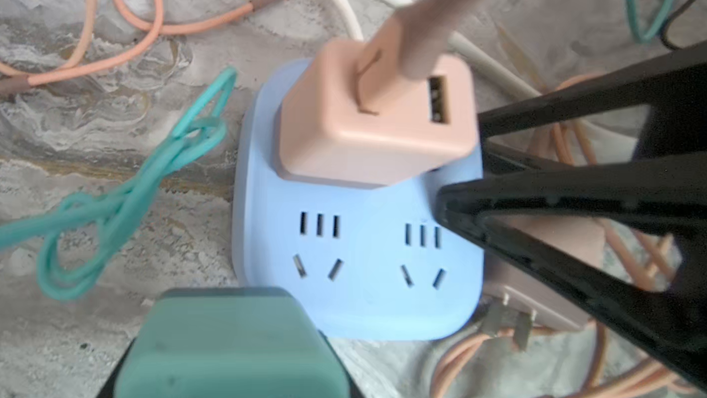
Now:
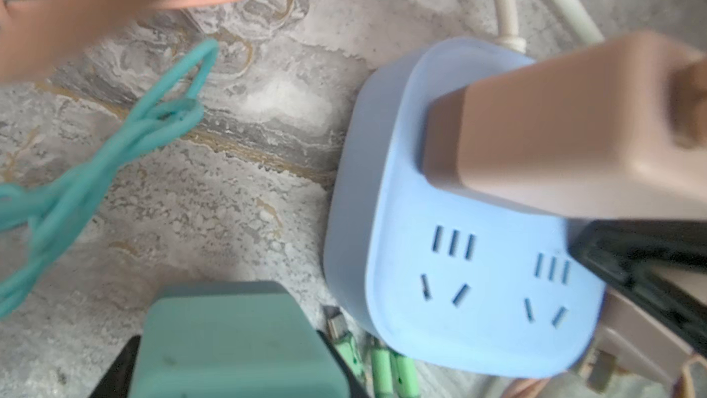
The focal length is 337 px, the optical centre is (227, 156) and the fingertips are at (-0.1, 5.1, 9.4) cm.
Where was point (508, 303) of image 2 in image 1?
[384, 271]
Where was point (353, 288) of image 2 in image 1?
[243, 278]
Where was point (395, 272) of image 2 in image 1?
[270, 256]
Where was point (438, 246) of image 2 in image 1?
[305, 229]
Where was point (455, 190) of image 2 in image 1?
[301, 179]
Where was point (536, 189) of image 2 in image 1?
[323, 164]
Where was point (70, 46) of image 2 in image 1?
[0, 120]
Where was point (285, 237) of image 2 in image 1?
[198, 247]
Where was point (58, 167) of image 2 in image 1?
out of view
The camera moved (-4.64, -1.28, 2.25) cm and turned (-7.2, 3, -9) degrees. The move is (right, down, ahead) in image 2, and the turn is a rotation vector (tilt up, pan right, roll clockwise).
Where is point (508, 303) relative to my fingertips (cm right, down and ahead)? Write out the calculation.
Match in image 1: (384, 271)
Lens distortion: small
Corrected for the turn = (384, 271) rotated by (7.2, -3, 9) degrees = (342, 244)
Disparity in x = 342 − 508 = -166 px
Pixels from centre = 342 − 227 = 115 px
Depth = (focal length × move right − pixels from centre × move ahead) / disparity = (337 × (-4.64) − 115 × 2.25) / (-166) = (-1563.68 − 258.75) / (-166) = -1822.43 / (-166) = 11.0 cm
Right of the camera ≈ 9.2 cm
Down from the camera ≈ 4.5 cm
From the fingertips = (right, down, depth) − fingertips = (9.2, 4.5, 11.0) − (-0.1, 5.1, 9.4) = (9.3, -0.6, 1.6) cm
Between the fingers? no
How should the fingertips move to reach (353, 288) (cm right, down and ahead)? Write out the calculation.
Match in image 1: (243, 278)
Lens distortion: small
Corrected for the turn = (243, 278) rotated by (7.2, -3, 9) degrees = (210, 232)
Disparity in x = 210 − 353 = -143 px
Pixels from centre = 210 − 227 = -17 px
Depth = (focal length × move right − pixels from centre × move ahead) / disparity = (337 × (-4.64) − (-17) × 2.25) / (-143) = (-1563.68 − (-38.25)) / (-143) = -1525.43 / (-143) = 10.7 cm
Right of the camera ≈ 4.0 cm
Down from the camera ≈ 3.9 cm
From the fingertips = (right, down, depth) − fingertips = (4.0, 3.9, 10.7) − (-0.1, 5.1, 9.4) = (4.1, -1.2, 1.3) cm
Between the fingers? no
